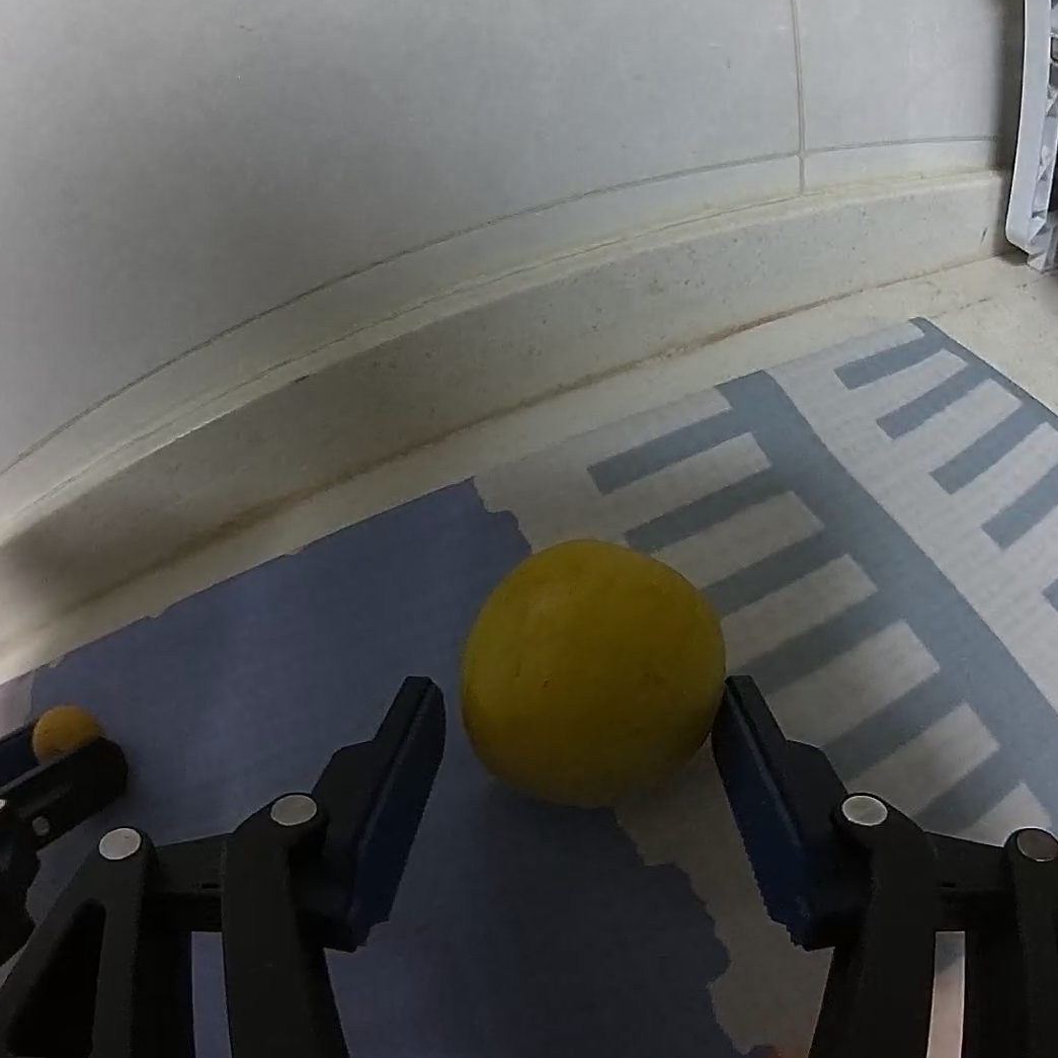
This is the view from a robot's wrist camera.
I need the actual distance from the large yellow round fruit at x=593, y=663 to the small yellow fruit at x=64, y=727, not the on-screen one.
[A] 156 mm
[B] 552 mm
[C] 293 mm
[A] 156 mm

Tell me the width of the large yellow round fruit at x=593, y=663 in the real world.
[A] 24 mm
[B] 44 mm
[B] 44 mm

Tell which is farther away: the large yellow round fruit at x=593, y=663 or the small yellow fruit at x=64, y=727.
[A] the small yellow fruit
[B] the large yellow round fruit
[A] the small yellow fruit

